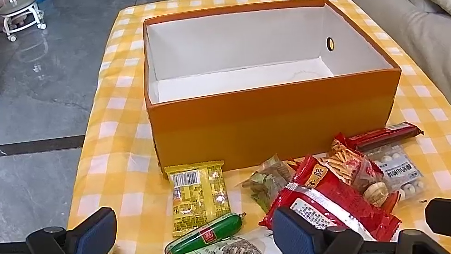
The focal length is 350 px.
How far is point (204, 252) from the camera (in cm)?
30.0
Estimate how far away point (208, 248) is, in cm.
30.0
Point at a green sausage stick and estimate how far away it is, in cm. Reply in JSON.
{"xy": [222, 228], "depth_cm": 33.5}
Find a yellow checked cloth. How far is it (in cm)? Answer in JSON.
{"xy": [118, 176], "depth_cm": 42.0}
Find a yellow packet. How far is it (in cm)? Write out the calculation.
Position in the image: (198, 188)
Opposite edges: (172, 201), (226, 195)
Size in the image = √((226 - 172)² + (201 - 195)²) = 54 px
Physical size ≈ 5.9 cm
Distance = focal length · physical size / size in the image = 350 · 5.9 / 54 = 38.2 cm
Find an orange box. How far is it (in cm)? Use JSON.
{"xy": [222, 58], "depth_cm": 54.6}
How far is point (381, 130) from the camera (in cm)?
39.8
